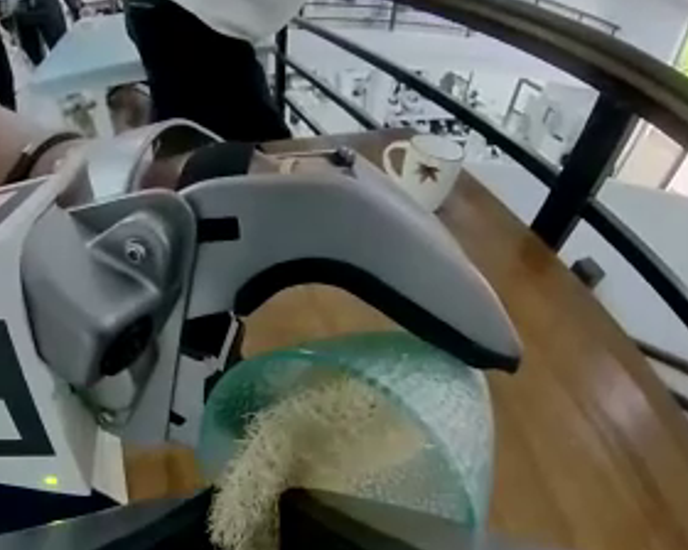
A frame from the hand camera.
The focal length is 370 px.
point (554,288) camera distance (metres)	0.491
farther object (point (308,504) | point (527,514))	point (527,514)
nearer to lens (point (271,526) / point (205,364))	point (271,526)
sensor-to-point (559,413) distance (metres)	0.356
camera depth of point (571,45) (metres)	0.485
